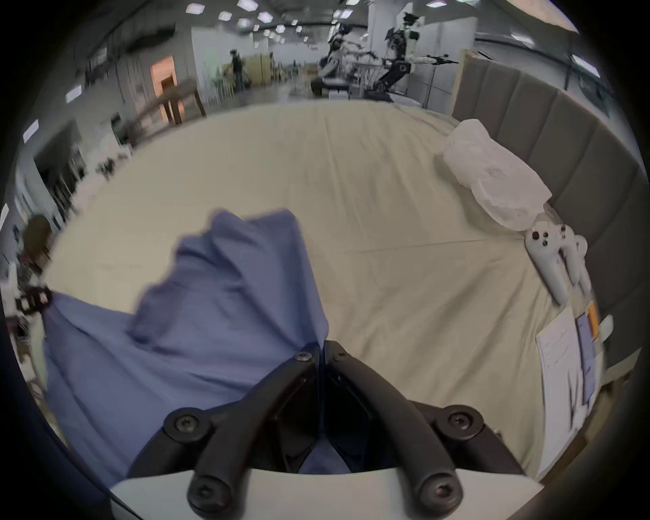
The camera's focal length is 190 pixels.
**Question:** At what distance from the camera does point <228, 104> appear?
**Answer:** approximately 326.7 centimetres

**Question:** What's the straight distance from point <448, 182> over to point <308, 254>?
**Answer:** approximately 27.7 centimetres

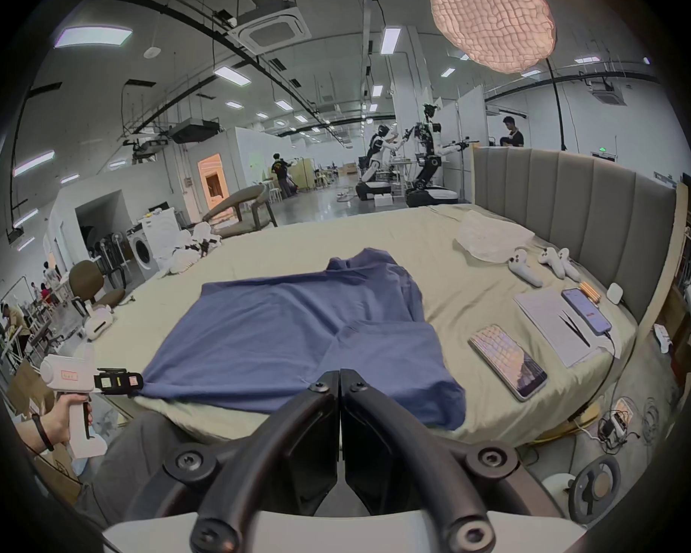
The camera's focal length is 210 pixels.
**Question:** At what distance from the camera does point <486, 389> appear?
**Answer:** approximately 23.6 centimetres

**Question:** What's the straight distance from point <422, 160> over to point <520, 318>?
**Answer:** approximately 276.5 centimetres

